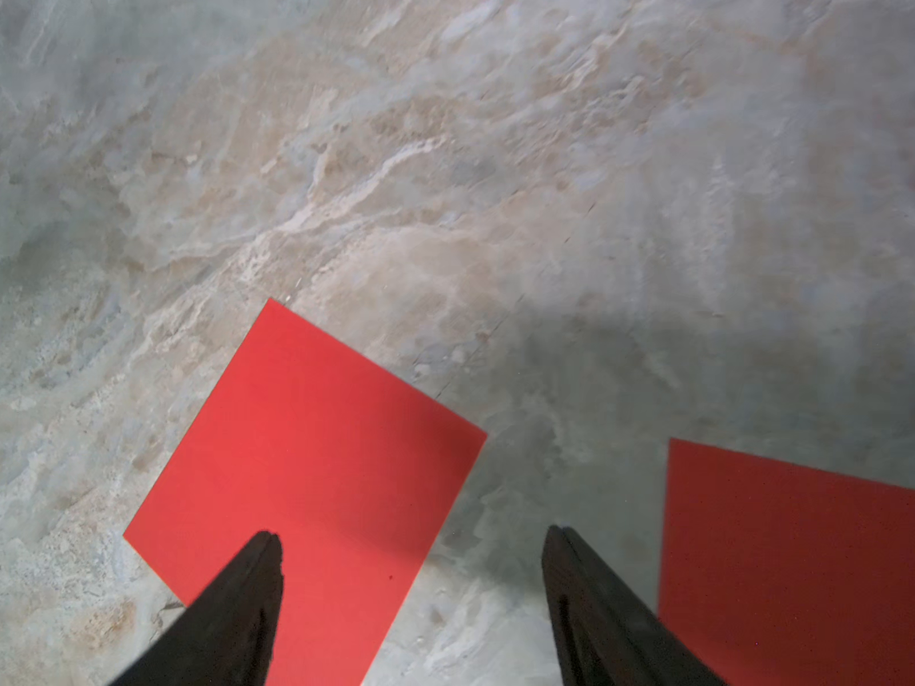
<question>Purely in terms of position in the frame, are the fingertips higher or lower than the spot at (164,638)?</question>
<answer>higher</answer>
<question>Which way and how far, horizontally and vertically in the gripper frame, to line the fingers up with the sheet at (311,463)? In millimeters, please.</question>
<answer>41 millimeters left and 30 millimeters down</answer>
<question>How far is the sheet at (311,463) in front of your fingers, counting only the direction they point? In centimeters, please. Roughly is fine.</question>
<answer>about 6 centimeters</answer>
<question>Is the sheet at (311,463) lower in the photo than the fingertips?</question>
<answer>no</answer>
